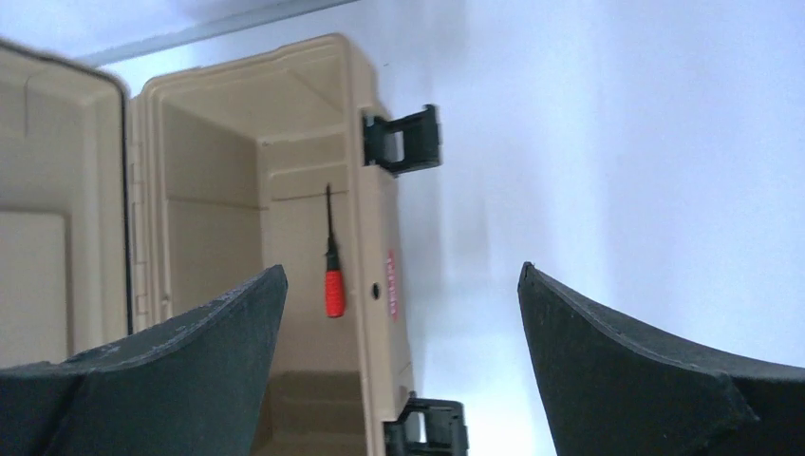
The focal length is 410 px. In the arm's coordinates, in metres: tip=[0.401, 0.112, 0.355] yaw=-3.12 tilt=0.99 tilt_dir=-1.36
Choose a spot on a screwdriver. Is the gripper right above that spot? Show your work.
Screwdriver: at (333, 279)
Where the gripper would land: (486, 261)
Error right in the image ≈ -0.186 m
Error up in the image ≈ -0.023 m
Image right, in the arm's axes = (cos(yaw), sin(yaw)) = (cos(-3.12), sin(-3.12)) = (-1.000, -0.022)
Image up, in the arm's axes = (-sin(yaw), cos(yaw)) = (0.022, -1.000)
Move = error right · image right + error up · image up = -0.186 · (-1.000, -0.022) + (-0.023) · (0.022, -1.000) = (0.185, 0.027) m
Goal = tip + move = (0.401, 0.112) + (0.185, 0.027) = (0.586, 0.139) m
Length of the move = √(0.185² + 0.027²) = 0.187 m
Lined up (within 0.02 m)? 0.187 ≥ 0.02, so no
